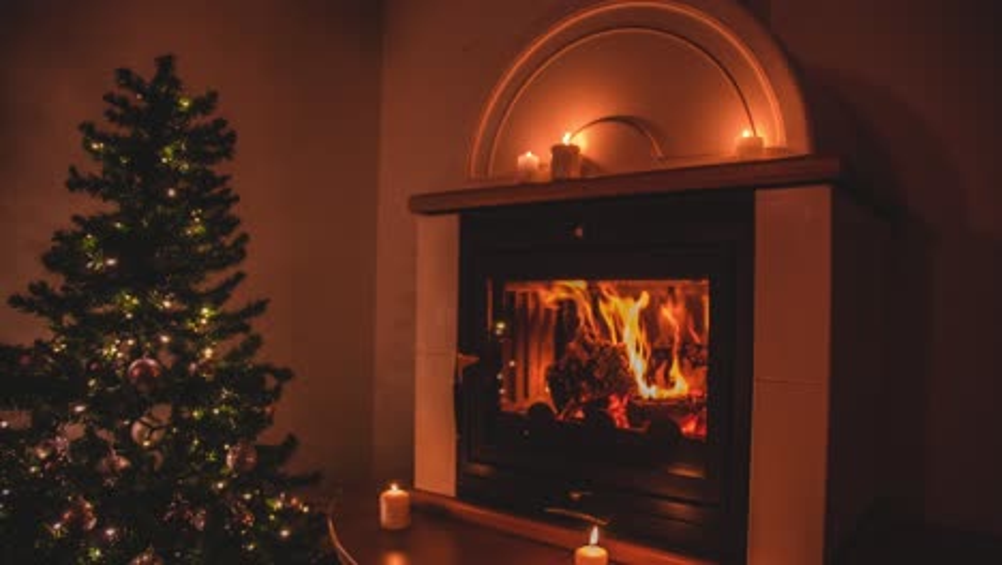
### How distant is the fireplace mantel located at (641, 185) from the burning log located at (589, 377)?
roughly 1.7 feet

